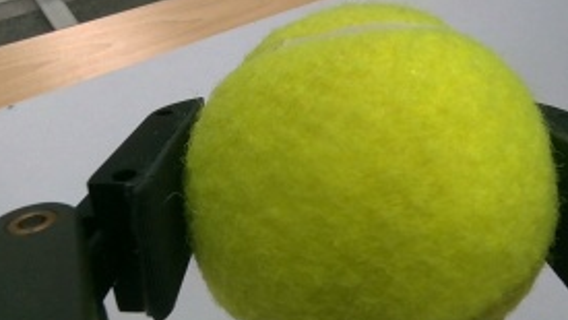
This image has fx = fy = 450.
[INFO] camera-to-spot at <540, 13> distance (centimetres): 45.1
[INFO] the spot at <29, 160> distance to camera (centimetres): 30.1
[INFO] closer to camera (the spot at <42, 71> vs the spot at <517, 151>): spot at <517, 151>
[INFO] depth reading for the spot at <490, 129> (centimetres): 6.8
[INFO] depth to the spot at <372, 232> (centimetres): 6.7
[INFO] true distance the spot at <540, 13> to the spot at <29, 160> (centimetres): 48.3
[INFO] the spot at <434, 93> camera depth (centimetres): 6.8
